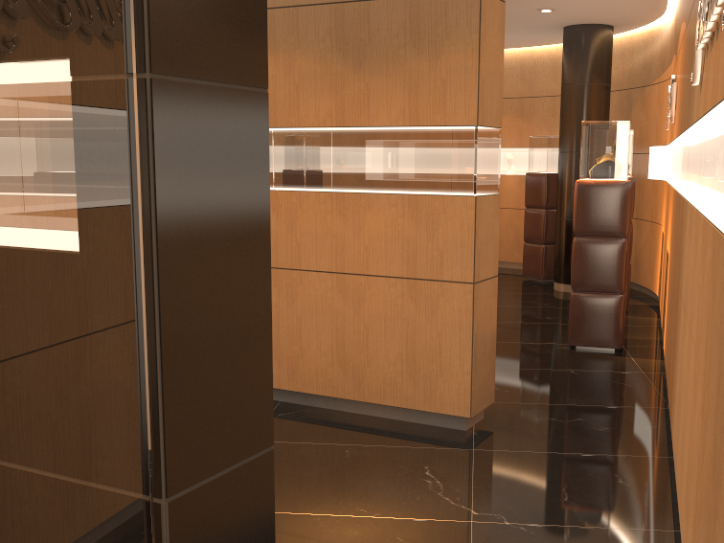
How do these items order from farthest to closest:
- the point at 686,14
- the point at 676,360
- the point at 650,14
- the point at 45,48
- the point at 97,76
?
the point at 650,14 → the point at 686,14 → the point at 676,360 → the point at 97,76 → the point at 45,48

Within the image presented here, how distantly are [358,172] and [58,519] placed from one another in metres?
3.98

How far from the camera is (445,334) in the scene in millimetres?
5144

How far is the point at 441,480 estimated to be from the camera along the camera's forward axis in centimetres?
440

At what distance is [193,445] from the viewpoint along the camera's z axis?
187 centimetres

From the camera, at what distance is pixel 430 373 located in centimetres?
522

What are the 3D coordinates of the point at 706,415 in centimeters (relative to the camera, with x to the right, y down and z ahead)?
(108, 45, 260)

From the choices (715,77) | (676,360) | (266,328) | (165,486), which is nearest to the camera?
(165,486)

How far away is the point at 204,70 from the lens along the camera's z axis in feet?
6.01

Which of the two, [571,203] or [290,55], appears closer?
[290,55]

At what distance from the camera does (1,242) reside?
137cm

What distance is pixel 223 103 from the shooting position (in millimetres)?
1893

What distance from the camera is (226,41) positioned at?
6.20ft

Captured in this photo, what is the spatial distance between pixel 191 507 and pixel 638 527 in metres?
2.61

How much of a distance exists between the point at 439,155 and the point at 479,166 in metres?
0.25

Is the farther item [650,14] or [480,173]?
[650,14]

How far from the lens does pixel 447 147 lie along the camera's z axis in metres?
5.01

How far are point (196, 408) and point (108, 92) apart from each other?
2.28ft

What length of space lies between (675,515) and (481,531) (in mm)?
961

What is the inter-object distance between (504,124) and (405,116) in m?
8.19

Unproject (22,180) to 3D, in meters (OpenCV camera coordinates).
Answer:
(-0.55, -0.15, 1.41)

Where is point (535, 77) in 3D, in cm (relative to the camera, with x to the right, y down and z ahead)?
(257, -287, 1255)

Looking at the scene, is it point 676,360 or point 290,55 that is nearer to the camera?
point 676,360
